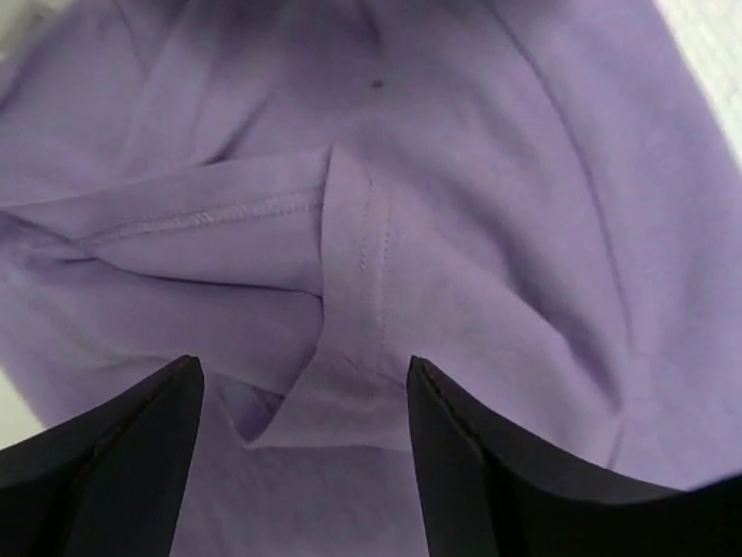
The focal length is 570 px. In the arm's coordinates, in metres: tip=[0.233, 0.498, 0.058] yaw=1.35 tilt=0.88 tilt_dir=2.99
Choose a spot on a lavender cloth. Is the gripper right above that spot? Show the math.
Lavender cloth: pixel (303, 171)
Going straight down, the gripper lands at: (317, 358)
Error right in the image ≈ -0.006 m
Error up in the image ≈ 0.062 m
Image right, in the arm's axes = (cos(yaw), sin(yaw)) = (cos(1.35), sin(1.35)) = (0.219, 0.976)
Image up, in the arm's axes = (-sin(yaw), cos(yaw)) = (-0.976, 0.219)
Move = error right · image right + error up · image up = -0.006 · (0.219, 0.976) + 0.062 · (-0.976, 0.219) = (-0.062, 0.008) m
New position = tip + move = (0.233, 0.498) + (-0.062, 0.008) = (0.171, 0.506) m
Length of the move = √((-0.062)² + 0.008²) = 0.063 m
Lined up (within 0.02 m)? 0.063 ≥ 0.02, so no
